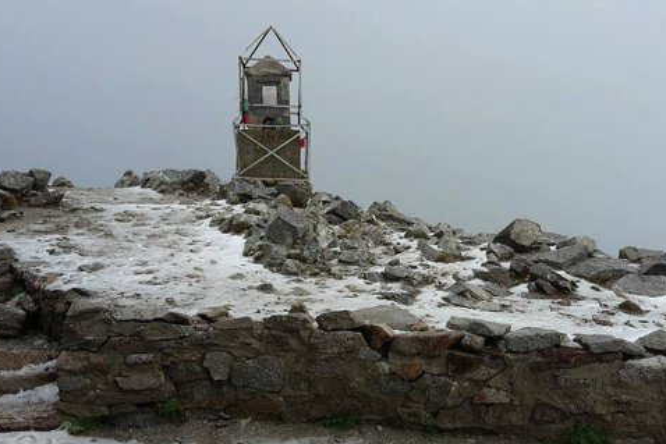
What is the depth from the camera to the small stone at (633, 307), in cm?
896.9
